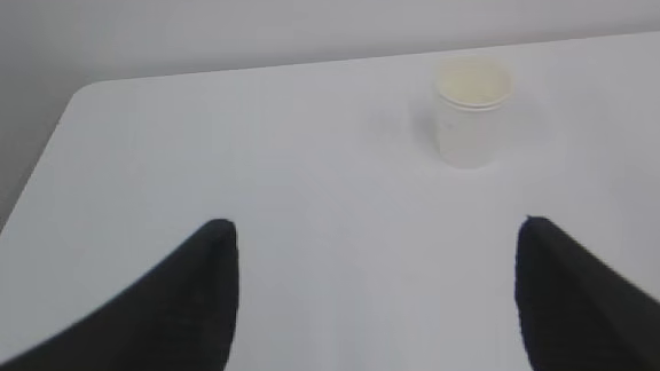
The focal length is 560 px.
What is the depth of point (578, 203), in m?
0.487
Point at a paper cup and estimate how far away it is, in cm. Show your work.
Location: (472, 84)
Opposite edges: (473, 56), (473, 167)
Apparent size = 167 - 56 = 111 px
Actual size: about 10.2 cm
Depth = focal length * actual size / apparent size = 560 * 10.2 / 111 = 51.5 cm
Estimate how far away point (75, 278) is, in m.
0.453
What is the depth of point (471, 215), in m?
0.483
